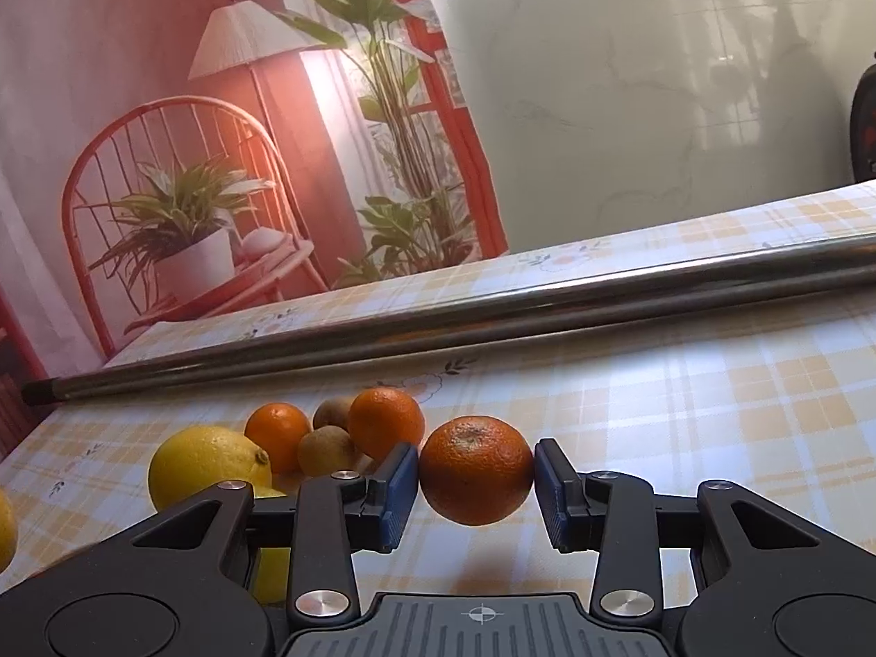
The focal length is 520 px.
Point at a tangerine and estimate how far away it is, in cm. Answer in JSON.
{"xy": [476, 463], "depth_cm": 13.3}
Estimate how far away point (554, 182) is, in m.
1.318
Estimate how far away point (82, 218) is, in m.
0.611
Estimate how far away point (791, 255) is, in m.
0.233
